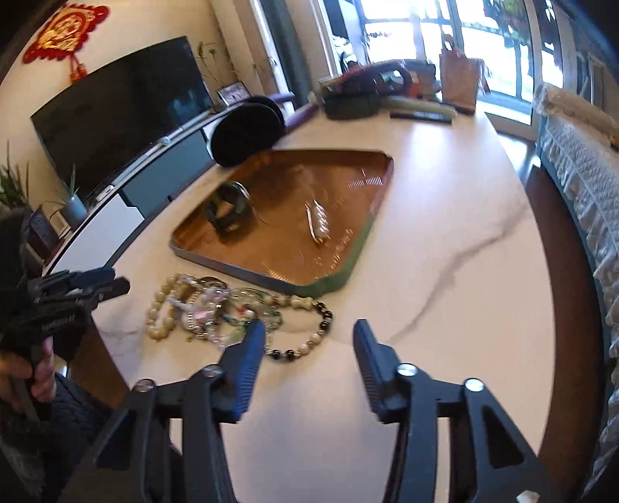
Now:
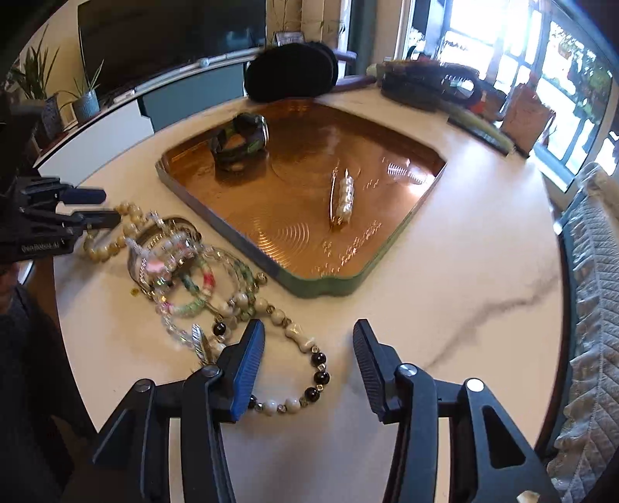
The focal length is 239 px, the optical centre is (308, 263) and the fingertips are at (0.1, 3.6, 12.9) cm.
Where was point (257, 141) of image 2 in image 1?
[242, 202]
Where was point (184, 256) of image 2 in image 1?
[219, 301]
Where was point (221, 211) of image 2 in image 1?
[233, 262]
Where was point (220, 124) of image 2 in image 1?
[207, 198]
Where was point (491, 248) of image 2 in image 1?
[452, 210]
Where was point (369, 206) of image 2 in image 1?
[340, 219]
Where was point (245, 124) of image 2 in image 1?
[227, 190]
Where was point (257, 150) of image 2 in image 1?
[244, 208]
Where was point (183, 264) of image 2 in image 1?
[220, 307]
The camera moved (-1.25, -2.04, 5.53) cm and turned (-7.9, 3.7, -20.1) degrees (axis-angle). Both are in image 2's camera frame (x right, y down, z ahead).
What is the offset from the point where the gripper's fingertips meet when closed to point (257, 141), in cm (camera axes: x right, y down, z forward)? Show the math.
In image 1: (242, 202)
Lens distortion: too large to triangulate
Depth by eye ≈ 21.8 cm
Right of the camera ≈ -5.1 cm
Down from the camera ≈ -12.5 cm
From the fingertips = (right, down, depth) − fingertips = (-5.1, -12.5, 21.8) − (0.1, 3.6, 12.9) = (-5.2, -16.1, 8.9) cm
If I closed now, would that point be between the fingertips? no
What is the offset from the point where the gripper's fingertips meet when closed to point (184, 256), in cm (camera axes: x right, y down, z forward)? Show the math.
In image 1: (219, 301)
Lens distortion: large, but it mostly cancels out here
Without the rotation = (219, 301) rotated by (7.9, -3.7, 20.1) degrees = (199, 233)
Disparity in y = 233 − 256 = -23 px
Pixels from centre = 233 − 263 = -30 px
Depth = (focal length × move down − pixels from centre × move ahead) / disparity = (239 × (-2.04) − (-30) × 5.53) / (-23) = (-487.56 − (-165.9)) / (-23) = -321.66 / (-23) = 14.0 cm
Right of the camera ≈ -8.0 cm
Down from the camera ≈ -0.4 cm
From the fingertips = (right, down, depth) − fingertips = (-8.0, -0.4, 14.0) − (0.1, 3.6, 12.9) = (-8.1, -4.0, 1.1) cm
If I closed now, would that point be between the fingertips? no
